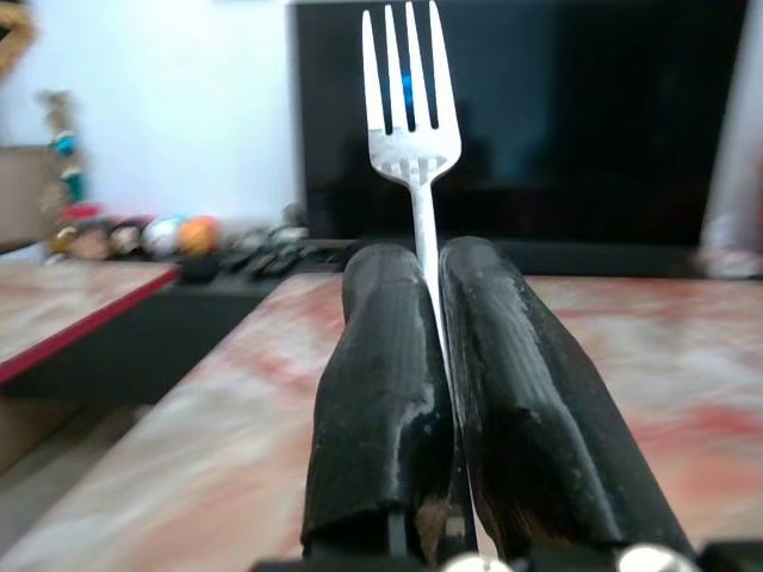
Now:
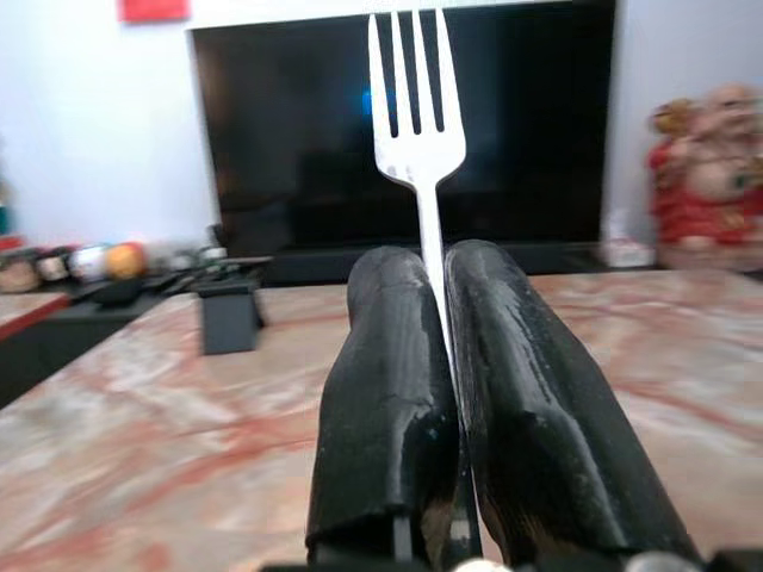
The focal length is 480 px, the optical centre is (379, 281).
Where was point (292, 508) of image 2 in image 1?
hidden
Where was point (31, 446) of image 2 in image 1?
[205, 434]
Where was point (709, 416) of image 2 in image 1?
out of view
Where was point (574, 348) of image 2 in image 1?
on the gripper
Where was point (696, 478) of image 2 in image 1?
out of view
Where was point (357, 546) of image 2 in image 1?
on the gripper
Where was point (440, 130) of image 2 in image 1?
moved
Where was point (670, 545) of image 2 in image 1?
on the gripper
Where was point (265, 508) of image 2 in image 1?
hidden
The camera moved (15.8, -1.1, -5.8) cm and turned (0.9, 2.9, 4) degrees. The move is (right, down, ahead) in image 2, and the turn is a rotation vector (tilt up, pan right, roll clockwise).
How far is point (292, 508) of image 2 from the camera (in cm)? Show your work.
Same point in image 1: hidden, so can't triangulate
Estimated depth ≈ 31.5 cm
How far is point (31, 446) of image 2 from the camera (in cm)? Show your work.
Same point in image 1: (205, 434)
Lens distortion: small
Corrected for the turn = (205, 434) rotated by (-0.9, -2.9, -4) degrees = (188, 458)
Parallax in x = 188 - 31 = 157 px
Pixels from centre = 188 - 379 = -191 px
Depth = (focal length * move right - pixels from centre * move ahead) / parallax = (480 * 15.8 - (-191) * (-5.8)) / 157 = (7584 - 1107.8) / 157 = 6476.2 / 157 = 41.2 cm
